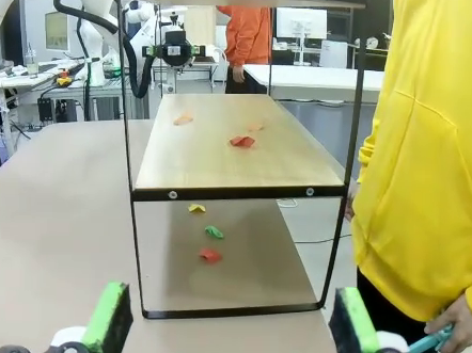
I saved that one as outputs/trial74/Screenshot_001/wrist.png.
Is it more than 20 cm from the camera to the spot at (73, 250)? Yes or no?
yes
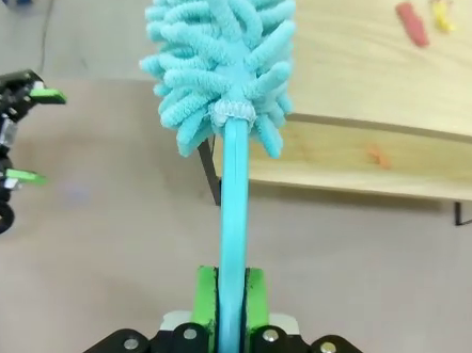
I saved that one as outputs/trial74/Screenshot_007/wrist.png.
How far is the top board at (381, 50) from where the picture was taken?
around 25.3 cm
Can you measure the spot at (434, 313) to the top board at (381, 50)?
around 41.5 cm
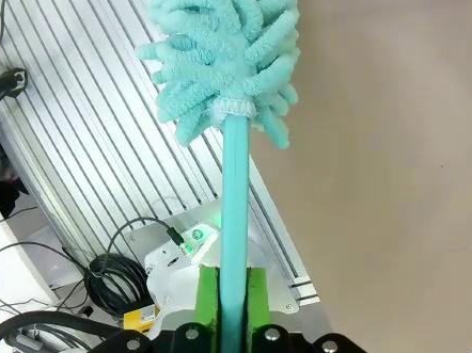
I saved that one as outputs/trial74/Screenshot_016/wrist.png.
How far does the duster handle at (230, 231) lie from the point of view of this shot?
around 14.5 cm
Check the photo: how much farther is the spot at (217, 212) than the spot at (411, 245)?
around 23.0 cm
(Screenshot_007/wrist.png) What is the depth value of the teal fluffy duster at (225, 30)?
around 15.2 cm
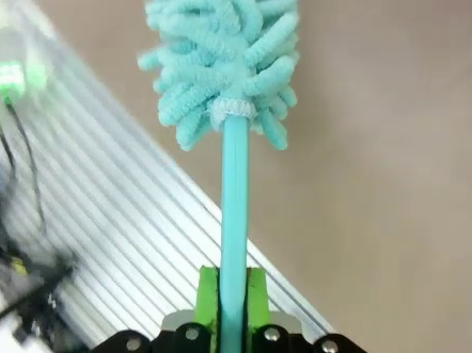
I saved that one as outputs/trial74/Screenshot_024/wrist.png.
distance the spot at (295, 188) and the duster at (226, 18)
around 29.7 cm
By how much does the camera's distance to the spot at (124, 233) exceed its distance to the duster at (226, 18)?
around 51.8 cm
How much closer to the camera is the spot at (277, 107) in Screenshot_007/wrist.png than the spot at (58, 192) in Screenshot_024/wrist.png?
52.3 cm
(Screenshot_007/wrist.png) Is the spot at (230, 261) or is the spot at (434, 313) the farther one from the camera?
the spot at (434, 313)
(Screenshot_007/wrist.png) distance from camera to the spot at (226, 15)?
around 15.0 cm
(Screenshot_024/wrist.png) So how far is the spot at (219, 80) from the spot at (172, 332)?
around 9.5 cm
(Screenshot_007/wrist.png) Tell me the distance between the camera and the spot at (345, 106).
around 24.7 cm
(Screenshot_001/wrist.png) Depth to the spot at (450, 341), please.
around 45.8 cm
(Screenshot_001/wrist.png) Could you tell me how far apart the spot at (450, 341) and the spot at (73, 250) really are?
around 56.1 cm
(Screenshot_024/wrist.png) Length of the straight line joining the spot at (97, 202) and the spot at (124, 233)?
around 7.5 cm
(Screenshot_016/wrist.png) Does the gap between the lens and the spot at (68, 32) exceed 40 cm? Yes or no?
yes
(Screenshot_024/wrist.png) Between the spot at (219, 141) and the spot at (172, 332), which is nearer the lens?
the spot at (172, 332)
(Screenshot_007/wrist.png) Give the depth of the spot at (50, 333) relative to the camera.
around 56.0 cm
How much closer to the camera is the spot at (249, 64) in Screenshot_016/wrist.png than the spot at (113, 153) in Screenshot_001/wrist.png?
75.7 cm
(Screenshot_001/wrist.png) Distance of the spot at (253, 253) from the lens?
around 49.7 cm
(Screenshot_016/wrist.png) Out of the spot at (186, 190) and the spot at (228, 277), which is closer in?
the spot at (228, 277)
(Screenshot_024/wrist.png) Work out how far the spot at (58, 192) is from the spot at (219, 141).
around 40.9 cm
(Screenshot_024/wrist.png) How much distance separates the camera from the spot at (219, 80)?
around 15.1 cm
